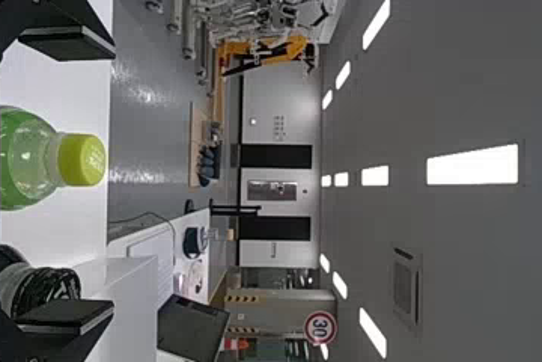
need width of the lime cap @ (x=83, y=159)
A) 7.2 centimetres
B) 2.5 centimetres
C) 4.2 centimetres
B)
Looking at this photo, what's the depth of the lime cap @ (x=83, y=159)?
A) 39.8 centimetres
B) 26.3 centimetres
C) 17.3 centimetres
C)
